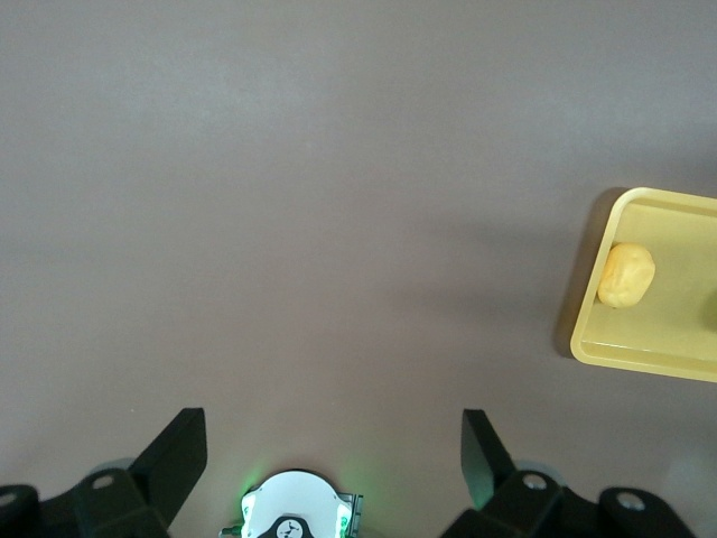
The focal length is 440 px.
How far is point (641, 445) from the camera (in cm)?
70.6
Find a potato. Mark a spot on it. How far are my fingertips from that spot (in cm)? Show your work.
Where the fingertips would meet: at (334, 438), depth ≈ 16.4 cm
Potato: at (625, 275), depth ≈ 59.4 cm
Forward = object depth - fingertip depth = 59.4 - 16.4 = 43.0 cm
Right of the fingertips ≈ 37.4 cm
Down from the fingertips ≈ -6.0 cm
Distance = √(forward² + right² + down²) = √(43.0² + 37.4² + (-6.0)²) = 57.3 cm
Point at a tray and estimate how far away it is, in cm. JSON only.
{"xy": [661, 353], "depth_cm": 66.7}
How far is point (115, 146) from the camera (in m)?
0.593
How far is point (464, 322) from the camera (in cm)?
65.5
